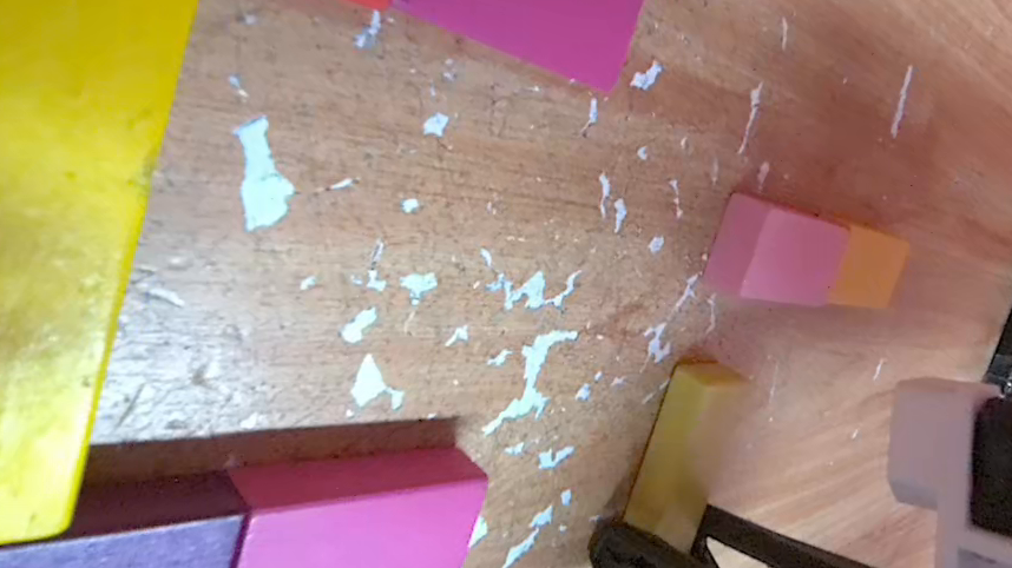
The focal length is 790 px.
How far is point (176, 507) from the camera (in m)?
0.14
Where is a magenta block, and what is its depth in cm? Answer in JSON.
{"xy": [777, 252], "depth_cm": 25.3}
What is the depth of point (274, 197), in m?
0.15
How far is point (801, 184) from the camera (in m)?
0.28
